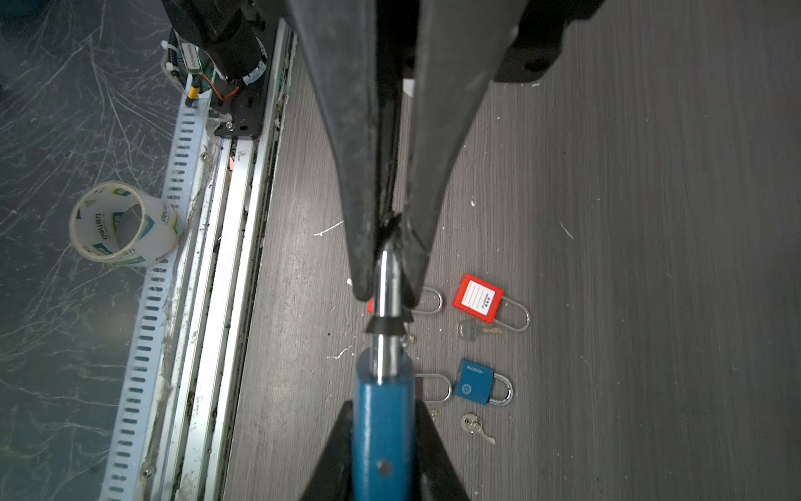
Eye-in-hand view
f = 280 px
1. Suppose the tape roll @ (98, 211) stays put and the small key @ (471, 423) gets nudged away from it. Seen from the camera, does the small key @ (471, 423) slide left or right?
Right
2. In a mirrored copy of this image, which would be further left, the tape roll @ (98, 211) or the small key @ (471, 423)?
The small key
